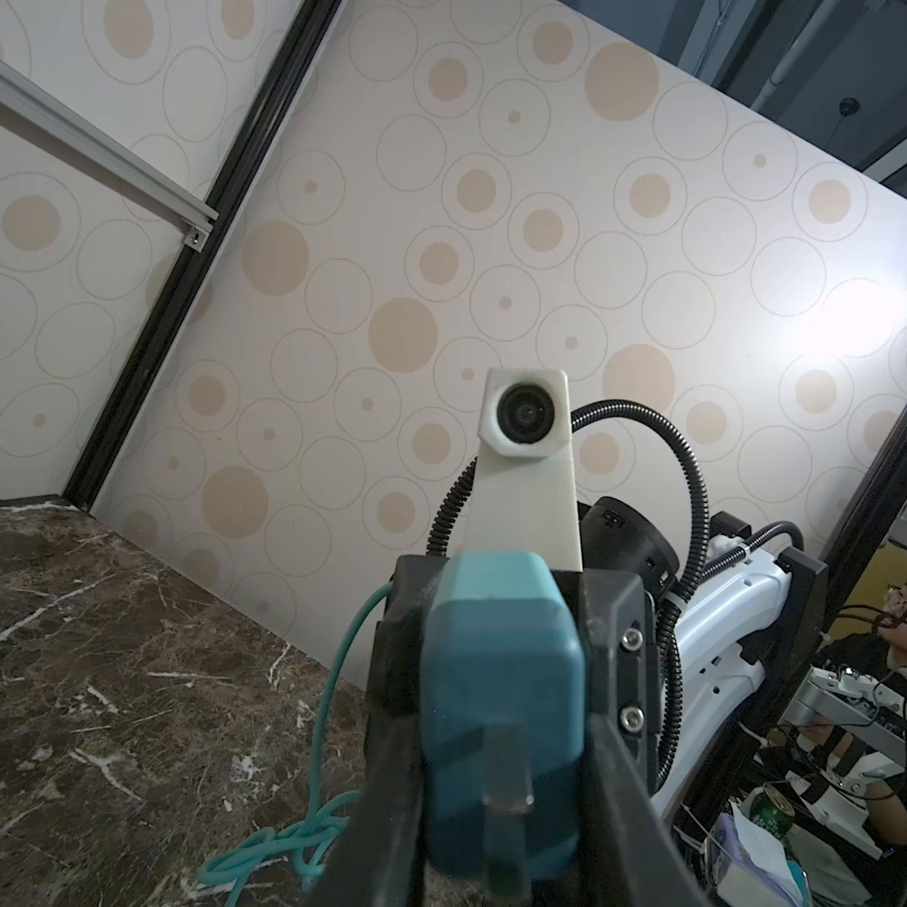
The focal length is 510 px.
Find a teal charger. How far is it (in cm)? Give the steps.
Pixel: (502, 659)
Opposite edges: (421, 716), (584, 716)
Apparent size = 584 - 421 = 163 px
Actual size ≈ 2.6 cm
Depth = focal length · actual size / apparent size = 510 · 2.6 / 163 = 8.1 cm
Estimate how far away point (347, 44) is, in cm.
74.7
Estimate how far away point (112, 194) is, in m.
0.61
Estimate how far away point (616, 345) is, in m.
0.74
